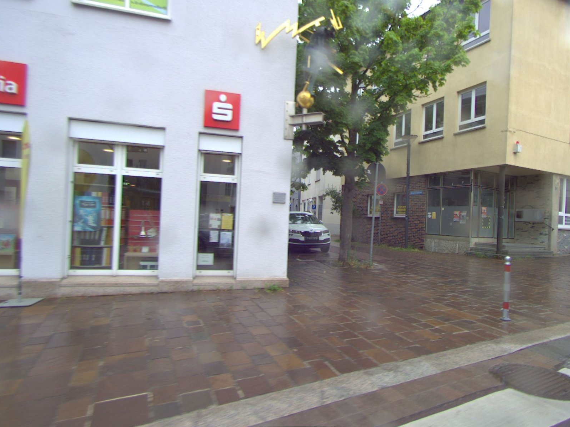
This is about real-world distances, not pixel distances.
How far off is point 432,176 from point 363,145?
8298 mm

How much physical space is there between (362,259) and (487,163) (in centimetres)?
714

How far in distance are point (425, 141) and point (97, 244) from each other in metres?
14.1

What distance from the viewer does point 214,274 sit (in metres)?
6.81

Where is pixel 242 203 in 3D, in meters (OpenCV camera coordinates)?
(-0.81, -0.18, 6.75)

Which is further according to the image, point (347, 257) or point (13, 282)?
point (347, 257)

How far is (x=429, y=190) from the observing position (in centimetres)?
1629

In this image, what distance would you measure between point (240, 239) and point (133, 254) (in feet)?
6.90

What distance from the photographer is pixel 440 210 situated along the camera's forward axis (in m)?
15.3

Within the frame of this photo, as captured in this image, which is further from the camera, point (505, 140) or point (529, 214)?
point (529, 214)

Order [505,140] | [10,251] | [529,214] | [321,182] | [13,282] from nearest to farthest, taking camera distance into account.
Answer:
1. [13,282]
2. [10,251]
3. [505,140]
4. [529,214]
5. [321,182]

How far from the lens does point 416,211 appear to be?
16.5 m

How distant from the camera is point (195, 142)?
261 inches

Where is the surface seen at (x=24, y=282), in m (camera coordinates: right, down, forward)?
(-4.20, 1.08, 5.88)

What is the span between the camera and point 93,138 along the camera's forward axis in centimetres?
629

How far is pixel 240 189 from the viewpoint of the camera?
266 inches

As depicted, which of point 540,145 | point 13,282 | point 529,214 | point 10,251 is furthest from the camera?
point 529,214

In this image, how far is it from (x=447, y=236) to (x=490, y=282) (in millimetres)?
10589

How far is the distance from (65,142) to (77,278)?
2.25m

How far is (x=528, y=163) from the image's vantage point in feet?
43.0

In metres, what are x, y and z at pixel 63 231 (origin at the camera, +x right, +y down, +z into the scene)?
(-3.77, 0.29, 6.19)

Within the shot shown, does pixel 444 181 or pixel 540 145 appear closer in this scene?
pixel 540 145

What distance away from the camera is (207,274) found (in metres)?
6.82
